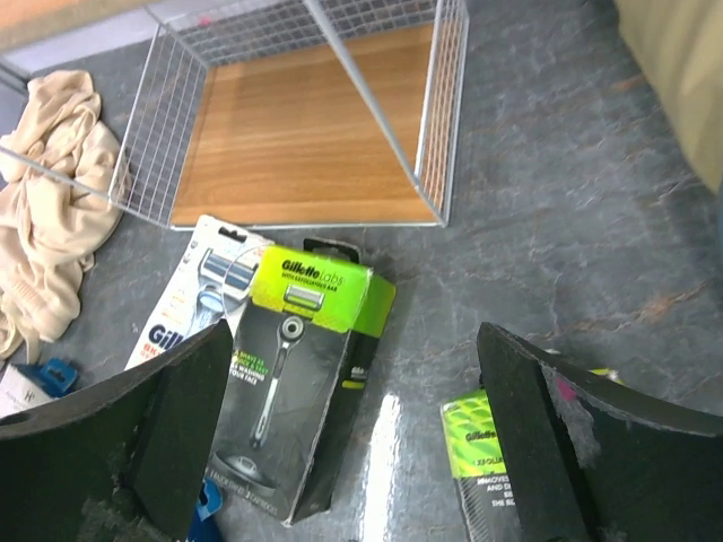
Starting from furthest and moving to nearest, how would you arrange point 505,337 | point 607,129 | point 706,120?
point 607,129 > point 706,120 > point 505,337

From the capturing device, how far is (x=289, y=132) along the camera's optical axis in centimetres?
43.3

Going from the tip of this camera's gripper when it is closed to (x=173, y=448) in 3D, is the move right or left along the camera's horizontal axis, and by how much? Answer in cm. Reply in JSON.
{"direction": "left", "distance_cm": 4.2}

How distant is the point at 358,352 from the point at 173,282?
220 millimetres

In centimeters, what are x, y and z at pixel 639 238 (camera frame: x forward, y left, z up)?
(29.7, -19.0, 2.3)

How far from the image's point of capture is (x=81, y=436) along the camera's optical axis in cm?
7.0

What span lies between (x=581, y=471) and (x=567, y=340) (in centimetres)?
23.9

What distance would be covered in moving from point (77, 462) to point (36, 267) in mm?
533

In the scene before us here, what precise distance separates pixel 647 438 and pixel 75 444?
86mm

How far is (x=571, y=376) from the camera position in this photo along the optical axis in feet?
0.313

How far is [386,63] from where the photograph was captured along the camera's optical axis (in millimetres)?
406

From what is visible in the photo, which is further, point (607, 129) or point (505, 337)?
point (607, 129)

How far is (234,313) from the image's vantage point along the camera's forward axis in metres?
0.392

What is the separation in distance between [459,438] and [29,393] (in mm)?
450

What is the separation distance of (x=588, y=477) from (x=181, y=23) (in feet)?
2.151

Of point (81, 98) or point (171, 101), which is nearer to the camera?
point (171, 101)

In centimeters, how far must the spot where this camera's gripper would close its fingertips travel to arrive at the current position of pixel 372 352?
19.0

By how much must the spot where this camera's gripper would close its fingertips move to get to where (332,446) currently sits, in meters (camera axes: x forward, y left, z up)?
(0.165, 0.017, -0.104)

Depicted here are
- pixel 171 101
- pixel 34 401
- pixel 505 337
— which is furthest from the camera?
pixel 171 101

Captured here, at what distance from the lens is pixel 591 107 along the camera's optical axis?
0.333 metres

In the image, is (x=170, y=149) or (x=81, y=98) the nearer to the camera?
(x=170, y=149)

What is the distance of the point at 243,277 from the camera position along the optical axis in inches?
15.71

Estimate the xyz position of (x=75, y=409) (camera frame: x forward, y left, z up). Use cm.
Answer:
(8.0, 5.2, -2.5)

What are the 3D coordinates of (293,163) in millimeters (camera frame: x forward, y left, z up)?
(420, 63, 104)

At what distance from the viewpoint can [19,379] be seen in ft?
1.539

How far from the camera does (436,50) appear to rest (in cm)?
30.6

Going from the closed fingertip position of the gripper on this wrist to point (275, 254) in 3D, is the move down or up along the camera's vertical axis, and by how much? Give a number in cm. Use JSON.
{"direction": "up", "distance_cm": 3.5}
